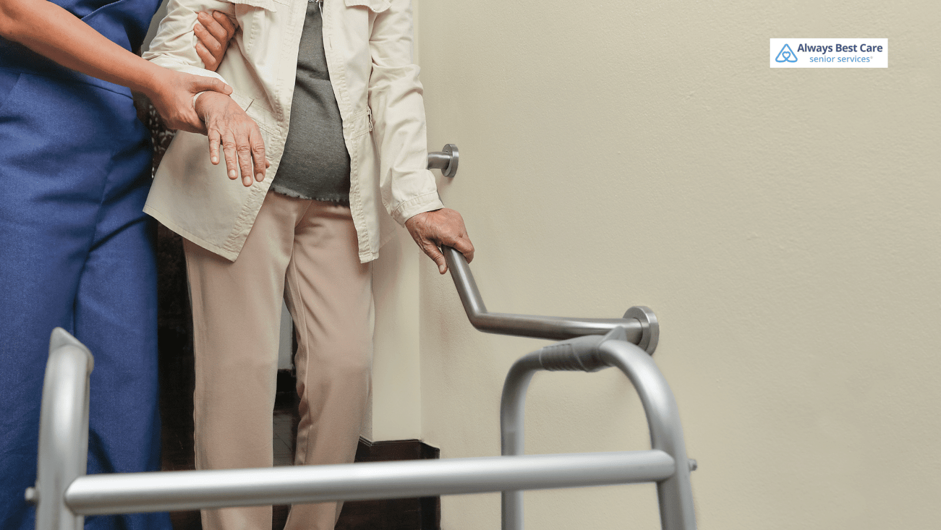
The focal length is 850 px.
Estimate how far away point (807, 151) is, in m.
0.939
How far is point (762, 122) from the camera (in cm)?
99.1
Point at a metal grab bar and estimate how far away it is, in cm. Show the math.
Location: (547, 325)
Endpoints: (459, 293), (658, 340)
Apparent size = sqrt((658 - 459)^2 + (340 - 293)^2) = 204 px
Real size ≈ 27.8 cm
Distance = focal length * real size / apparent size = 850 * 27.8 / 204 = 115.8 cm
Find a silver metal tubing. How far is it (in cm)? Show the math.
Location: (357, 479)
Endpoints: (65, 498), (672, 465)
Apparent size = sqrt((672 - 65)^2 + (498 - 465)^2) = 608 px
Real size ≈ 46.8 cm
Distance = focal length * real size / apparent size = 850 * 46.8 / 608 = 65.4 cm
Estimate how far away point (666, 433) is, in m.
0.700
